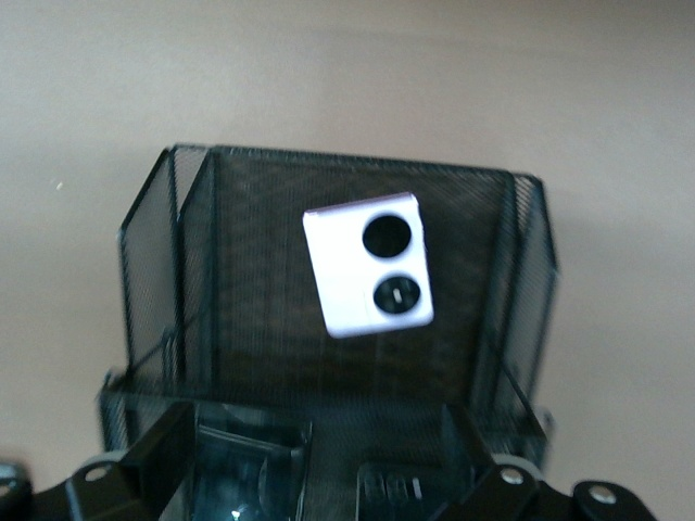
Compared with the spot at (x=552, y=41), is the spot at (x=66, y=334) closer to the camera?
Nope.
